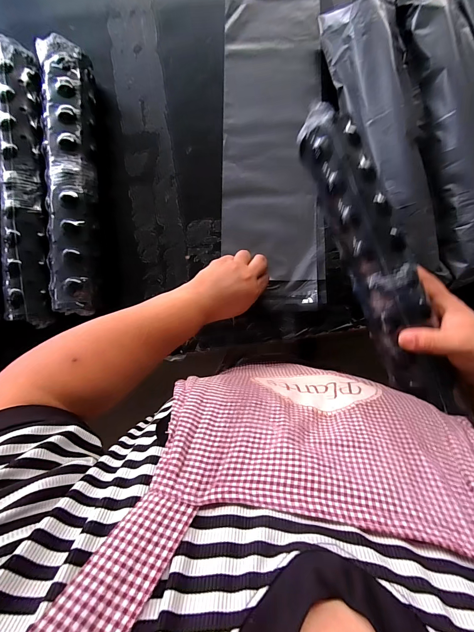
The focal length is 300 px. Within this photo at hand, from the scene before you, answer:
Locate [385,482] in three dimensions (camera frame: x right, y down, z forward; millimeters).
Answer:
(101, 113, 202)

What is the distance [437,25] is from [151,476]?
0.656 meters

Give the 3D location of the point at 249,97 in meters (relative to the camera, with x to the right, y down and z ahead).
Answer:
(0.021, -0.361, 0.490)

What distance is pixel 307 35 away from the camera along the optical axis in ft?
1.602

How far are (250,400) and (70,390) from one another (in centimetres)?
17.3

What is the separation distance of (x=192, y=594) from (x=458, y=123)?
0.585 metres

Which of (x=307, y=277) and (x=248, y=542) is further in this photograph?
(x=307, y=277)

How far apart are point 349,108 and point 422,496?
20.11 inches

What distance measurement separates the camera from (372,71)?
0.418 meters

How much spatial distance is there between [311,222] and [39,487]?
0.458m

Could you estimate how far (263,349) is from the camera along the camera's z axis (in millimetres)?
1075

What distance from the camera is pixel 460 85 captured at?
0.410 metres

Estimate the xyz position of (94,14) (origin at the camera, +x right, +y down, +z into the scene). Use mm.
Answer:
(-243, -514, 507)

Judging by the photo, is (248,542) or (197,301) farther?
(197,301)

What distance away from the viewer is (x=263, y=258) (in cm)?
42.9

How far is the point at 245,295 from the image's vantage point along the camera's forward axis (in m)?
0.401

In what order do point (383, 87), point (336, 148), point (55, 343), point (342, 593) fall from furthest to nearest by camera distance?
point (383, 87) → point (336, 148) → point (55, 343) → point (342, 593)

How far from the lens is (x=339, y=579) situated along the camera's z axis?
6.02 inches

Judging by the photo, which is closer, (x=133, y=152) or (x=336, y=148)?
(x=336, y=148)

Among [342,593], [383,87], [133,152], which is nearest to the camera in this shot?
[342,593]

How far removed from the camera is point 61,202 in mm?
428

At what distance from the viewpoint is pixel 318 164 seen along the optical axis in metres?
0.349

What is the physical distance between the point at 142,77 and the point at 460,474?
67.3 cm
